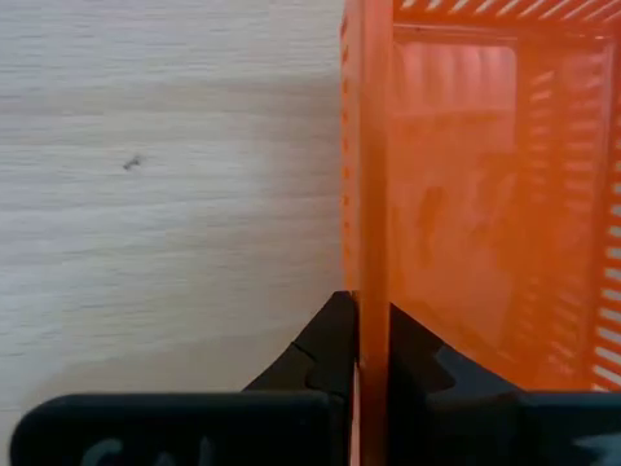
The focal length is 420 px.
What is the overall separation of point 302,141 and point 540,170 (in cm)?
9.2

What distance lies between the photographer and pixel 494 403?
3.9 centimetres

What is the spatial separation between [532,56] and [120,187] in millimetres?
150

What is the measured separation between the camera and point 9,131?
0.400 feet

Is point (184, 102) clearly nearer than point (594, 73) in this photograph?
Yes

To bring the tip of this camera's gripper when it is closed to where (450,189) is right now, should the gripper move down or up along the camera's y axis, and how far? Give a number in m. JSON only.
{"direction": "up", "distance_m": 0.036}

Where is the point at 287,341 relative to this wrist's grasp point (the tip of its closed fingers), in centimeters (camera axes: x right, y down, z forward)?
(-1.9, 1.7, 3.3)

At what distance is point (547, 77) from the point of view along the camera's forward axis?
154 millimetres

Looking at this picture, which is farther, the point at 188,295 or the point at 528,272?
the point at 528,272

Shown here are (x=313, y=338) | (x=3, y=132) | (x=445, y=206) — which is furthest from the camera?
(x=445, y=206)

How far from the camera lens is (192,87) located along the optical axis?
5.24 inches

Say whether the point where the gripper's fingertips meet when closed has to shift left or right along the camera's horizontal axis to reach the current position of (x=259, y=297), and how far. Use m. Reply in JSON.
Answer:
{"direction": "left", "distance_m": 0.028}

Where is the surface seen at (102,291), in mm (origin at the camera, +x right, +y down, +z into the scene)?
(-64, 18, 128)

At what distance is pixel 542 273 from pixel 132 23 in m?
0.17

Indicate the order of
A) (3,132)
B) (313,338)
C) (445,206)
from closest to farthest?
(313,338) → (3,132) → (445,206)

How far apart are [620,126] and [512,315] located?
84mm

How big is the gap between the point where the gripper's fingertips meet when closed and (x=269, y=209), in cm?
4.8

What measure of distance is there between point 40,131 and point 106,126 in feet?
0.06

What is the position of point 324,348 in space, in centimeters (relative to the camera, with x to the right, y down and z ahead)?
(0.2, 2.0, 7.2)

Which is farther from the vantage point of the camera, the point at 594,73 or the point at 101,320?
the point at 594,73

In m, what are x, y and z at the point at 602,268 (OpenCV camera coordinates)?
(0.117, 0.014, 0.165)

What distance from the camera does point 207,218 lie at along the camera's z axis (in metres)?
0.14

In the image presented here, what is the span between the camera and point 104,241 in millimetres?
128

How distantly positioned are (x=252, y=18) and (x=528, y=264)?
0.442 ft

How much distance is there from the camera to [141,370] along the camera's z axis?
13.1 cm

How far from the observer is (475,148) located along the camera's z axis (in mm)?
151

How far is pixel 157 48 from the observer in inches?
5.13
